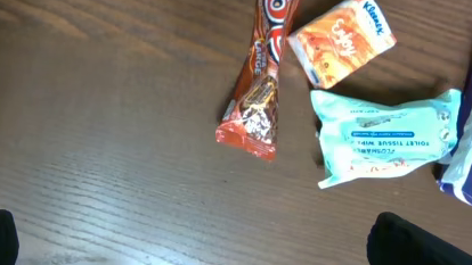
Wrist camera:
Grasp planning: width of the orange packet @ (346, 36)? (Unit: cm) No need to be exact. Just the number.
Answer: 5
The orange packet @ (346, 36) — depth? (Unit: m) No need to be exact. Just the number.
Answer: 0.30
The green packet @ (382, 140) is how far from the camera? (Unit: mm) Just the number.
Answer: 289
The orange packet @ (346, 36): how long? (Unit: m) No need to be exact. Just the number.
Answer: 0.08
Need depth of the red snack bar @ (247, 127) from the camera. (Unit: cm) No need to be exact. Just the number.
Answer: 30
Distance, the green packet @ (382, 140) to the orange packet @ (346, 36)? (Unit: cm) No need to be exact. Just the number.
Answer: 9
